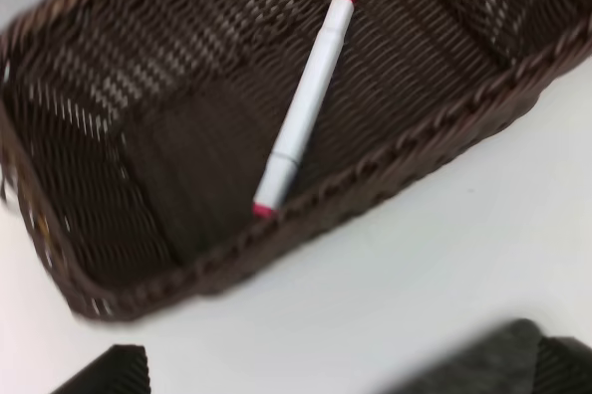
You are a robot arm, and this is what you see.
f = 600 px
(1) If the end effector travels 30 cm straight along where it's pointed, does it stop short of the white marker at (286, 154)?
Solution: nope
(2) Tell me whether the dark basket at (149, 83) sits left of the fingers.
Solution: yep
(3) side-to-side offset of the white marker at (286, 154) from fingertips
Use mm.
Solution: left by 24 mm
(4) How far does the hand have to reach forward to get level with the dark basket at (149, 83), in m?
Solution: 0.285 m
